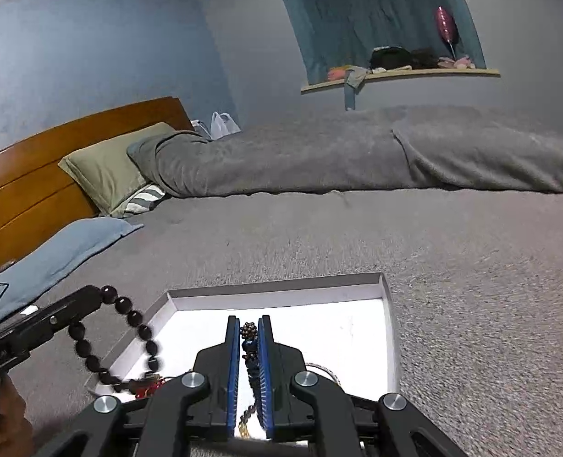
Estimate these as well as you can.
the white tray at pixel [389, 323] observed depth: 23.7 centimeters.
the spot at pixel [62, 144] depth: 103.2 centimeters.
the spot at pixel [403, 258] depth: 35.8 centimeters.
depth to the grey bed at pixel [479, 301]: 24.3 centimeters.
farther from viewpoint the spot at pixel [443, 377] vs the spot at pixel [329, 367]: The spot at pixel [329, 367].
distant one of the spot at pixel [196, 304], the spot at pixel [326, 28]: The spot at pixel [326, 28].
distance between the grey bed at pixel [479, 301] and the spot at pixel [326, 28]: 259.1 centimeters.
